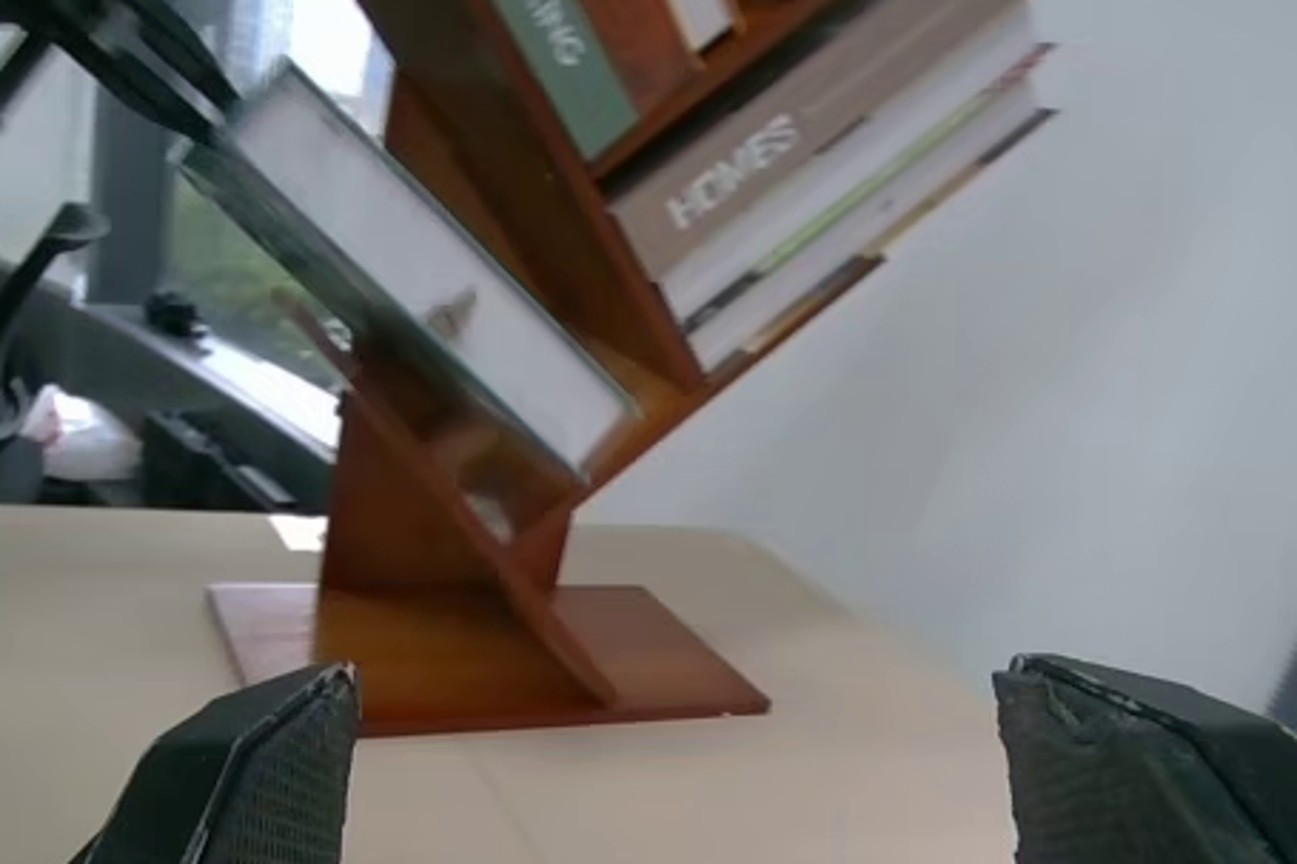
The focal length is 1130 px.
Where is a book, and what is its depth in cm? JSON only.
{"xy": [406, 249], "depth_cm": 43.2}
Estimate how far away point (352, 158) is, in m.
0.416
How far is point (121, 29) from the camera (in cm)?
39.6
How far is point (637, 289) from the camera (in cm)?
42.8
